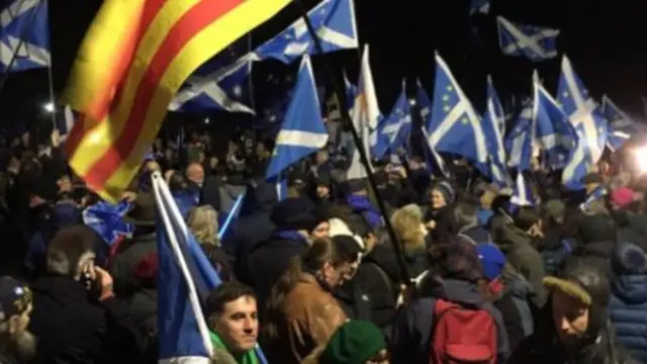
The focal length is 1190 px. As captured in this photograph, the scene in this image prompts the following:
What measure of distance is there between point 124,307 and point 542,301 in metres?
2.28

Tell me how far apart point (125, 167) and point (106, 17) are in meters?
0.66

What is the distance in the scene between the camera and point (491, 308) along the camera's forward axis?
222 inches

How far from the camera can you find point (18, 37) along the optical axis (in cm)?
1384

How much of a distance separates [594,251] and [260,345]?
2.43m

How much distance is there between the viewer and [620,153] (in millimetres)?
11273

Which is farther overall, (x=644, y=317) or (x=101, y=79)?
(x=644, y=317)

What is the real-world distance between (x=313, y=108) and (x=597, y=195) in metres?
2.67

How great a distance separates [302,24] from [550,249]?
5.32m

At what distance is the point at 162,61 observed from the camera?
506cm

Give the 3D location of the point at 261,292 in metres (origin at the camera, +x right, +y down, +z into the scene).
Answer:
(-0.38, 0.68, 7.30)

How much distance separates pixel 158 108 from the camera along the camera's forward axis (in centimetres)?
496

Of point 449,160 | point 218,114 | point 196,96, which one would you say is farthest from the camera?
point 218,114

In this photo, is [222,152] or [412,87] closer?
[222,152]

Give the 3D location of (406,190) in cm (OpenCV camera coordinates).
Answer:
(87, 9, 1238)

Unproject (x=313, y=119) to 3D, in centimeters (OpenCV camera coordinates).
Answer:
(-8, -53, 1020)

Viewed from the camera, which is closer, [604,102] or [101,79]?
[101,79]

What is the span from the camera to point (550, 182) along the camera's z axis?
16.3 meters

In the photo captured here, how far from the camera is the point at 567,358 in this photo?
445cm

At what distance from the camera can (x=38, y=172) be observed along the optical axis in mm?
11836

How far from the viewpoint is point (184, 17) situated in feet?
16.8

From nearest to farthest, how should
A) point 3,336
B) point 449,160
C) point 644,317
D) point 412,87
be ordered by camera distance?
point 3,336, point 644,317, point 449,160, point 412,87

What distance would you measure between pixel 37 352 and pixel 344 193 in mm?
5590
